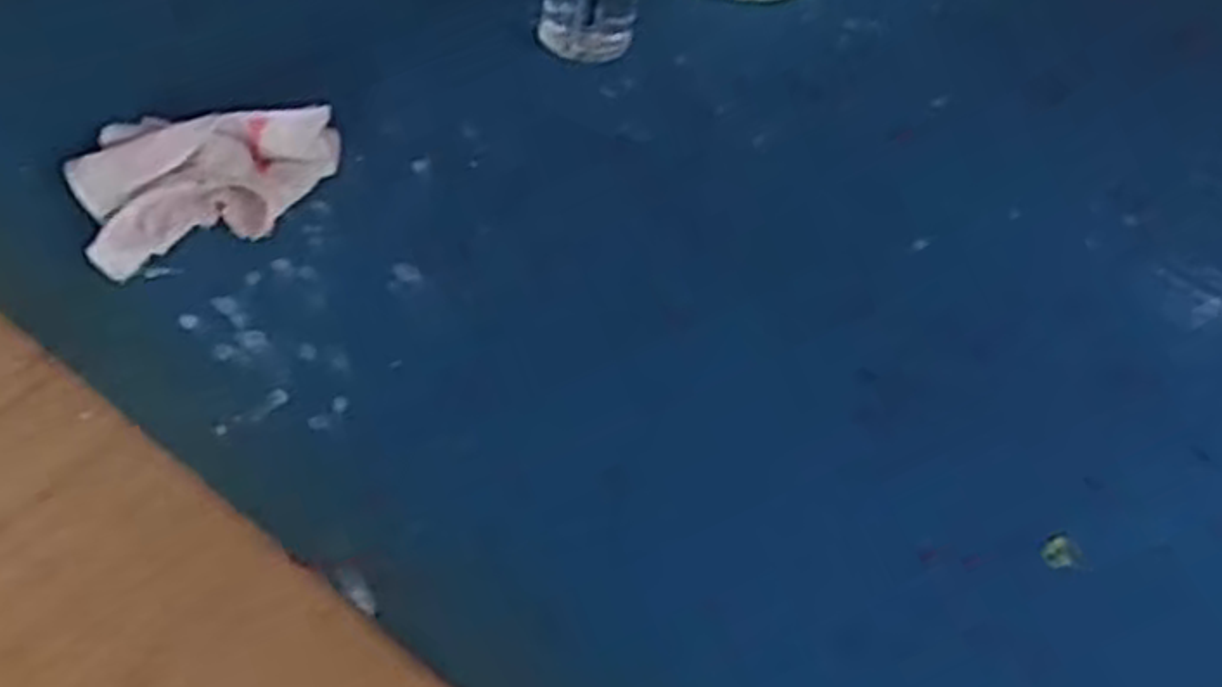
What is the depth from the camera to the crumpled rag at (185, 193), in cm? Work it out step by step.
Opposite edges: (84, 211), (338, 132)
Physical size parallel to the image plane ≈ 16.1 cm
Size in pixels = √((338 − 84)² + (211 − 132)²) = 266 px
Focal length ≈ 1210 px
Depth = focal length × physical size ÷ size in pixels = 1210 × 16.1 ÷ 266 = 73.2 cm
